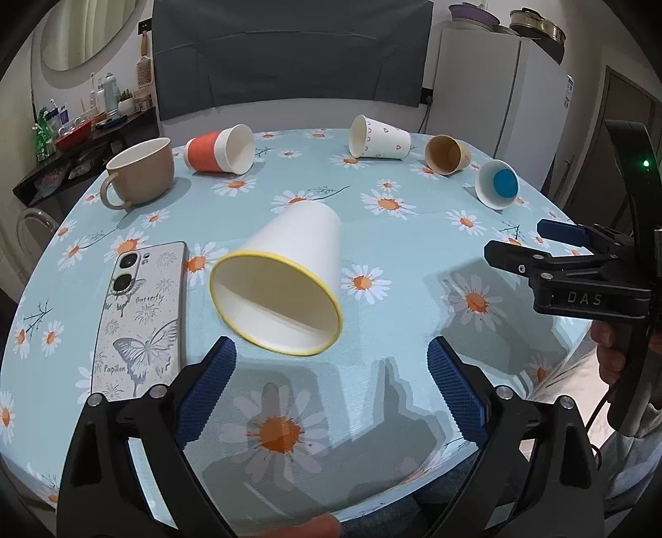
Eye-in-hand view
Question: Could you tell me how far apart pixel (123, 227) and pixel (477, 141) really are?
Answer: Looks like 114.2 cm.

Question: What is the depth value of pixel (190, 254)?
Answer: Maybe 20.9 cm.

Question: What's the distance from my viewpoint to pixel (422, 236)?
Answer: I'd say 25.3 cm.

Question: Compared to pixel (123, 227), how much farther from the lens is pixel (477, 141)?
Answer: Something like 58.8 cm.

